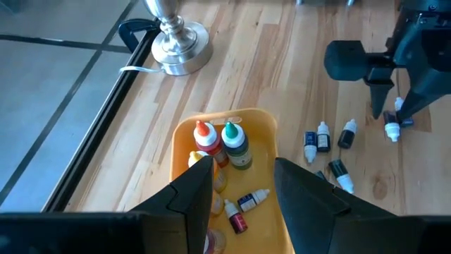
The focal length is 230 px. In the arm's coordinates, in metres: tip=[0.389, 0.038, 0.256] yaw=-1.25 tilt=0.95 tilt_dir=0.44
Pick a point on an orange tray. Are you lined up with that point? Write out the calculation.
Orange tray: at (264, 205)
Spot straight below the gripper: (265, 241)
Gap right in the image: about 0.003 m
Gap up in the image: about 0.046 m
Image right, in the arm's axes = (cos(yaw), sin(yaw)) = (cos(-1.25), sin(-1.25)) = (0.315, -0.949)
Image up, in the arm's axes = (-sin(yaw), cos(yaw)) = (0.949, 0.315)
Move = gap right * image right + gap up * image up = 0.003 * (0.315, -0.949) + 0.046 * (0.949, 0.315) = (0.045, 0.012) m
New position = tip + move = (0.389, 0.038) + (0.045, 0.012) = (0.434, 0.050) m
Distance to move = sqrt(0.045^2 + 0.012^2) = 0.047 m
Lined up (within 0.02 m)? 0.047 >= 0.02, so no
